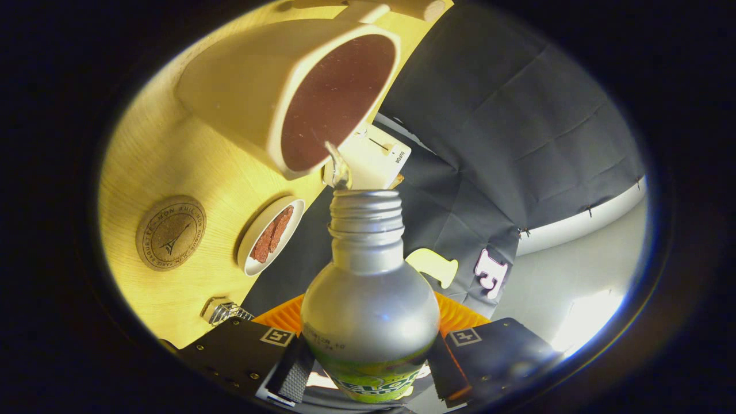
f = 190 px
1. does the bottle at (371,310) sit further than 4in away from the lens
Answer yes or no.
No
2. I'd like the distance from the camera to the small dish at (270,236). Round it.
Approximately 13in.
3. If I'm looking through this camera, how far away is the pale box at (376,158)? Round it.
Approximately 14in.
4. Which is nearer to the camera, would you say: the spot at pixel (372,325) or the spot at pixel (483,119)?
The spot at pixel (372,325) is closest.
